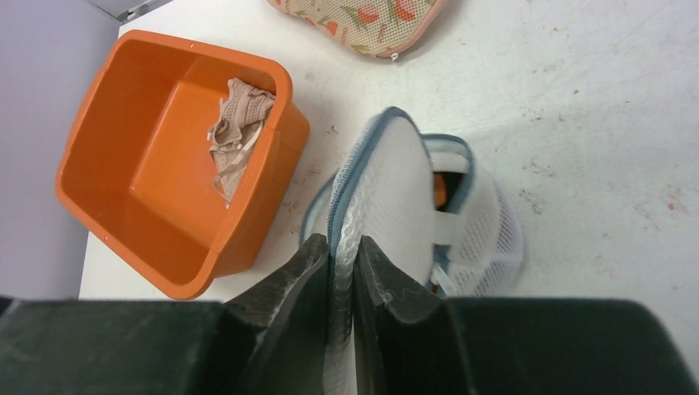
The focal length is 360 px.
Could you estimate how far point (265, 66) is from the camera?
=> 38.8 centimeters
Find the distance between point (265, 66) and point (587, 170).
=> 33.8 centimeters
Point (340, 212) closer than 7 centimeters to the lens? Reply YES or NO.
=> NO
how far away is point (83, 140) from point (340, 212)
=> 58.8 centimeters
